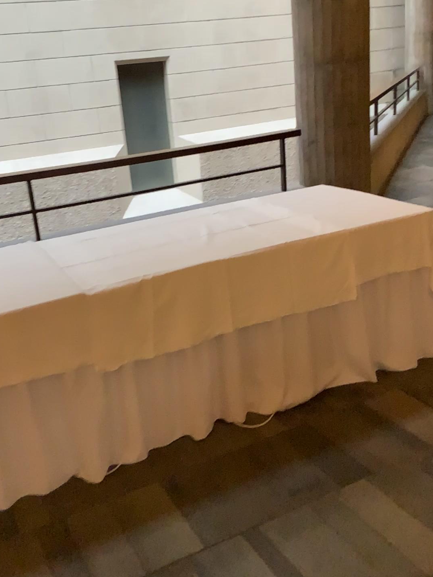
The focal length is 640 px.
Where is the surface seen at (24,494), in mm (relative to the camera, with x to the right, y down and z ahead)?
(-710, 762, 2409)

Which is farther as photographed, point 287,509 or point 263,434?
point 263,434

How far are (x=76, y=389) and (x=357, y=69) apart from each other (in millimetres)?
3139

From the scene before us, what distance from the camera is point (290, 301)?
273cm

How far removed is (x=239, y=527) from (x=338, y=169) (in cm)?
301

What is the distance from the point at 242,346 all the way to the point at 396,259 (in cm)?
85

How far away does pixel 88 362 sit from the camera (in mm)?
2360

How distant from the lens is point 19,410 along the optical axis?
231cm

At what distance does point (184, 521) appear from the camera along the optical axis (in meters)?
2.23

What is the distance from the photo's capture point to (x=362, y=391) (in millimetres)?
2958

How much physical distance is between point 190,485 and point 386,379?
3.74 ft

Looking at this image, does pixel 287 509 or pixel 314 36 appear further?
pixel 314 36

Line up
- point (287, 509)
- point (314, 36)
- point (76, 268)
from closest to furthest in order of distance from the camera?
point (287, 509) → point (76, 268) → point (314, 36)

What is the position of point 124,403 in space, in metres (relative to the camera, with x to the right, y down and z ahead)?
(-0.36, 0.45, 2.52)

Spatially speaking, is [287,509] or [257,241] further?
[257,241]

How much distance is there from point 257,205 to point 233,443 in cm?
131

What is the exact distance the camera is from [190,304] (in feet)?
8.25

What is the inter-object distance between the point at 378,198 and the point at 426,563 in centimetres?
183

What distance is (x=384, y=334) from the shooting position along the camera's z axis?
3047mm

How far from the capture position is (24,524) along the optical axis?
2.28 m

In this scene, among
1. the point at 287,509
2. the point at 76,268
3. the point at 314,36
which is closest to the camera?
the point at 287,509

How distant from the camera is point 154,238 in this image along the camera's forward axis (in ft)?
9.44

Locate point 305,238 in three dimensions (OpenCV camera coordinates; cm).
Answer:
(38, -21, 272)
